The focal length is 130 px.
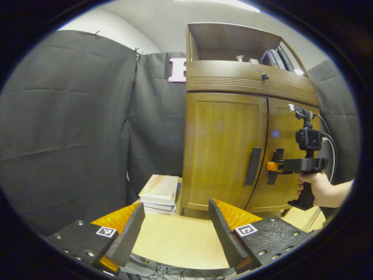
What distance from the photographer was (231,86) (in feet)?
1.275

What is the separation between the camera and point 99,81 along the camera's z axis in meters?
0.641

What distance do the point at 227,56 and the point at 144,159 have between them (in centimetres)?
116.1

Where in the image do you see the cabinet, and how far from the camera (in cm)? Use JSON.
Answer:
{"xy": [249, 140], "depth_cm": 40.2}

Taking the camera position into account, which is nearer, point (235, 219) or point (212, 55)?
point (235, 219)

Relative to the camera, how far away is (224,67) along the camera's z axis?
384 millimetres

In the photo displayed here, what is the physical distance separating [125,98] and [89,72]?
1.369 ft

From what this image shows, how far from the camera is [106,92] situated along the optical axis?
2.351ft

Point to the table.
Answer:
(179, 241)

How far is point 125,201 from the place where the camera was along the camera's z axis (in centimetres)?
85.2

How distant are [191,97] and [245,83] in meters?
0.216

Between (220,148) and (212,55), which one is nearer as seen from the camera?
(220,148)

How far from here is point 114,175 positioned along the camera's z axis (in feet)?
2.612

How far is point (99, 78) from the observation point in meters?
0.637

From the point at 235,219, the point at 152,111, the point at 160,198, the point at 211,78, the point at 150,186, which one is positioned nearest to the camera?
the point at 235,219

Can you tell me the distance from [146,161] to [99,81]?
33.52 inches

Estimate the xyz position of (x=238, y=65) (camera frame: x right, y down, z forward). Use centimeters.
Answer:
(21.2, -32.5, 36.7)

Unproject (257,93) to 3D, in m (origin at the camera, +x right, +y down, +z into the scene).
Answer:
(0.263, -0.189, 0.371)

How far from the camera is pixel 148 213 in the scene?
20.95 inches
